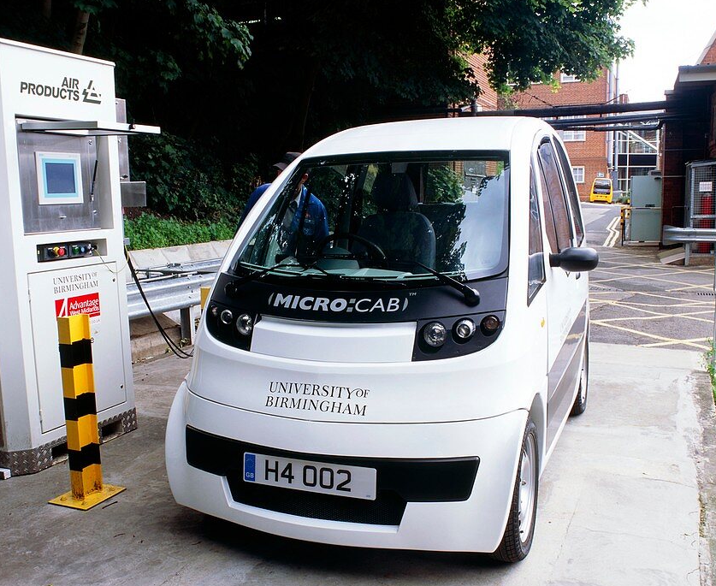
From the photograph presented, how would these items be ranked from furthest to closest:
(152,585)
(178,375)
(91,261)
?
(178,375), (91,261), (152,585)

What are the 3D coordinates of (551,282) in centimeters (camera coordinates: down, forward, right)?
(-5, 413, 102)

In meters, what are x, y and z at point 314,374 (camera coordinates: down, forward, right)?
(0.35, 3.39, -0.19)

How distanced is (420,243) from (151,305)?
4.08m

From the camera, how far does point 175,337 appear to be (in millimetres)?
8700

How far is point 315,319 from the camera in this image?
3.53 m

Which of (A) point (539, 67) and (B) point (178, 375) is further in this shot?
(A) point (539, 67)

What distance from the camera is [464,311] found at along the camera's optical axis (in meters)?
3.41

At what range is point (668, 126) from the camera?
75.5 ft

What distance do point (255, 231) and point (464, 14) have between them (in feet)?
51.4

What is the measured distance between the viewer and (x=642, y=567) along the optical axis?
352 cm

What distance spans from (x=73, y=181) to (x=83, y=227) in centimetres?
30

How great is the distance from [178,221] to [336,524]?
11.6m

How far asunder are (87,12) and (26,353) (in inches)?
323

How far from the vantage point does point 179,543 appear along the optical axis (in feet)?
12.4

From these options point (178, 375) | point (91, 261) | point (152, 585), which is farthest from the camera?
point (178, 375)

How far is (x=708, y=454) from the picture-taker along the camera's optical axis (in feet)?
16.6

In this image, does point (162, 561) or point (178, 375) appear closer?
point (162, 561)

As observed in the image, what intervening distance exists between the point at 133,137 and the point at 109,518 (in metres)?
11.8

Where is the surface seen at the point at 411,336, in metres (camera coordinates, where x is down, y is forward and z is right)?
(0.19, 3.37, 0.23)

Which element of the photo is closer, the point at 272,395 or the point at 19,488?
the point at 272,395

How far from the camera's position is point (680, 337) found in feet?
31.5

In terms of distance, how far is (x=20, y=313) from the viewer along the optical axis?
457 cm
